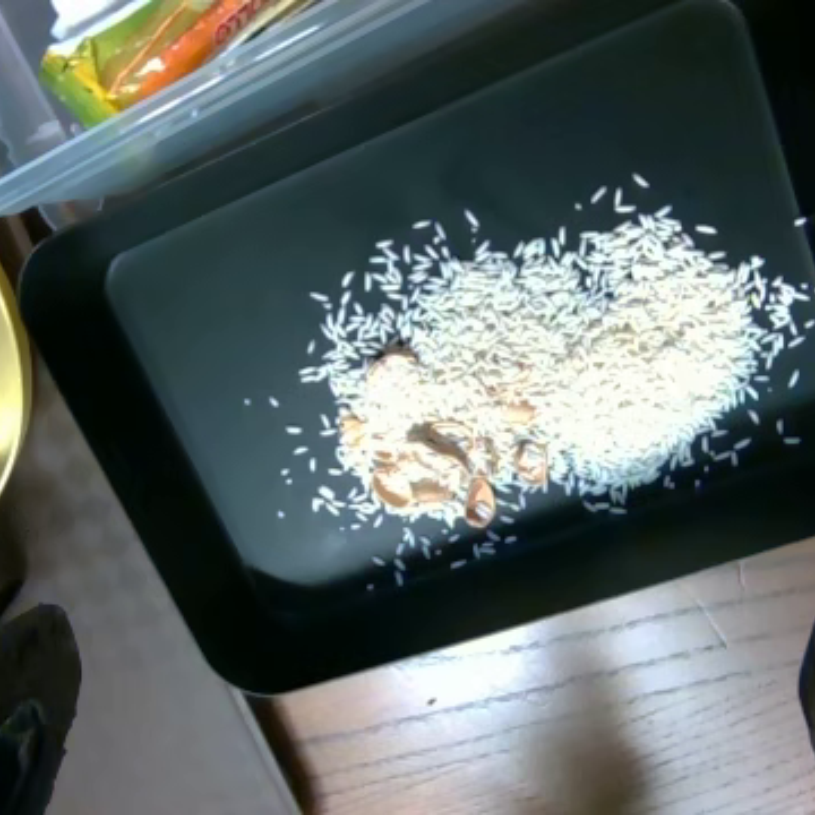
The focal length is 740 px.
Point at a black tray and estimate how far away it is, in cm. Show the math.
Position in the image: (551, 109)
Opposite edges: (403, 72), (563, 607)
Size in pixels = √((563 - 403)² + (607 - 72)²) = 558 px
Real size ≈ 20.2 cm
Depth = focal length · real size / size in pixels = 740 · 20.2 / 558 = 26.8 cm
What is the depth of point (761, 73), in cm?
23.9
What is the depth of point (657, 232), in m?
0.257
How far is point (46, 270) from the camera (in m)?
0.253
